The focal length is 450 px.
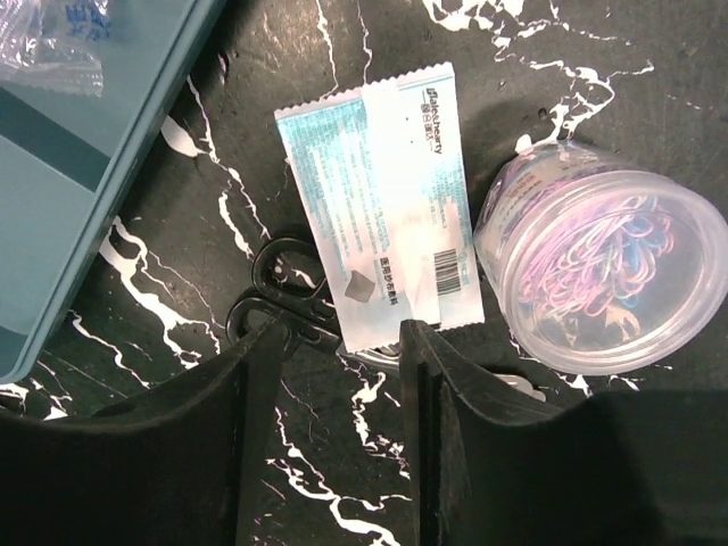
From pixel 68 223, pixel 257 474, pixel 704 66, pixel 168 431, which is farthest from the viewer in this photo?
pixel 68 223

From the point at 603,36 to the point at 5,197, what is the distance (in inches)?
8.60

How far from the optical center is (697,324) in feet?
0.407

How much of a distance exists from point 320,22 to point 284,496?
0.768 ft

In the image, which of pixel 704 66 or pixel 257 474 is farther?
pixel 704 66

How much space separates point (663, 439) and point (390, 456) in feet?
0.711

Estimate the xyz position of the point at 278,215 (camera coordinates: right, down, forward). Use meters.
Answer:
(-0.033, -0.024, 0.171)

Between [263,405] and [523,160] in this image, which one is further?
[523,160]

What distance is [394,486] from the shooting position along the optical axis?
0.243m

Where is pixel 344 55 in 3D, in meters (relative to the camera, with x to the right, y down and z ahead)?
(-0.007, -0.072, 0.144)

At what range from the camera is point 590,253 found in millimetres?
117

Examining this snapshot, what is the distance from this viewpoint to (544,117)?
0.494 ft

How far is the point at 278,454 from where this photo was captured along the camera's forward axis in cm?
23.4

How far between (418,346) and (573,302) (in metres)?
0.048

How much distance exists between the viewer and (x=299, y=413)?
8.64 inches

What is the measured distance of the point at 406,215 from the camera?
16.3 centimetres

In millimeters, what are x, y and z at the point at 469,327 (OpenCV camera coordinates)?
(45, 21, 191)

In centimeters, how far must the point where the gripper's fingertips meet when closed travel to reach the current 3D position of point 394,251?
3.8

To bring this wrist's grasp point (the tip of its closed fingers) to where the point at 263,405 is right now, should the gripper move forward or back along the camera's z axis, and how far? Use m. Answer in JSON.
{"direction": "back", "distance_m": 0.032}

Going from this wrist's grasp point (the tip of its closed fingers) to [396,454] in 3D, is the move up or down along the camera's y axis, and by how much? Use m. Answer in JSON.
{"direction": "down", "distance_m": 0.075}

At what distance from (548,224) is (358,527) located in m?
0.224

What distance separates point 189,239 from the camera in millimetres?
177

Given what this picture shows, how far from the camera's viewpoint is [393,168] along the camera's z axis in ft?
0.510

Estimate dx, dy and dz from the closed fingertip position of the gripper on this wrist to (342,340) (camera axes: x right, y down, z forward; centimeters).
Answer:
(-0.1, 1.1, 4.7)

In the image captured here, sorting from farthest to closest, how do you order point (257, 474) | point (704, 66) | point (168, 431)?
point (704, 66) > point (257, 474) > point (168, 431)

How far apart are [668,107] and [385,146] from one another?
0.095m
